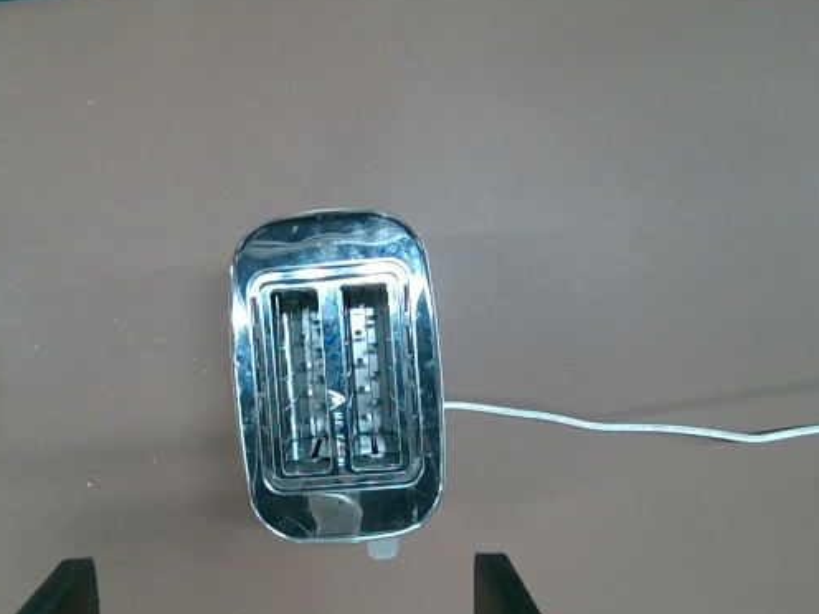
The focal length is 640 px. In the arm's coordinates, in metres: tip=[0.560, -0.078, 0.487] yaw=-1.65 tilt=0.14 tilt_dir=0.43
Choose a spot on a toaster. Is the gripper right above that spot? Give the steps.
Toaster: at (339, 378)
Spot straight below the gripper: (340, 416)
Offset right in the image ≈ 0.000 m
Offset up in the image ≈ 0.028 m
Image right, in the arm's axes = (cos(yaw), sin(yaw)) = (cos(-1.65), sin(-1.65)) = (-0.079, -0.997)
Image up, in the arm's axes = (-sin(yaw), cos(yaw)) = (0.997, -0.079)
Move = offset right × image right + offset up × image up = 0.000 × (-0.079, -0.997) + 0.028 × (0.997, -0.079) = (0.028, -0.002) m
Target = tip + move = (0.560, -0.078) + (0.028, -0.002) = (0.588, -0.080) m
Length of the move = √(0.028² + (-0.002)²) = 0.028 m
Lined up (within 0.02 m)? 0.028 ≥ 0.02, so no
